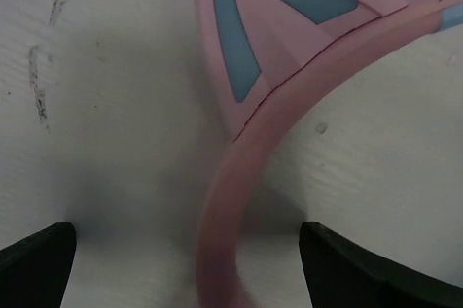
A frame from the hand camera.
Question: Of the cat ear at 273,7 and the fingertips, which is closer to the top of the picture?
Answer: The cat ear at 273,7 is nearer the top of the picture than the fingertips.

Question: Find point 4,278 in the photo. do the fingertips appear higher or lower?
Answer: The fingertips are higher in the photo.

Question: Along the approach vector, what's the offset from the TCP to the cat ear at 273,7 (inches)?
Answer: 0.6 in ahead.

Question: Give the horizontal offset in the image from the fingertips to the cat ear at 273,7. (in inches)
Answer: From here, 1.0 in right.

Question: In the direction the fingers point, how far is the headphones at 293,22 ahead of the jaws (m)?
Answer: 0.012 m in the pointing direction.

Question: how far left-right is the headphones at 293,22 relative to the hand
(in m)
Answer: About 0.030 m right, I think.

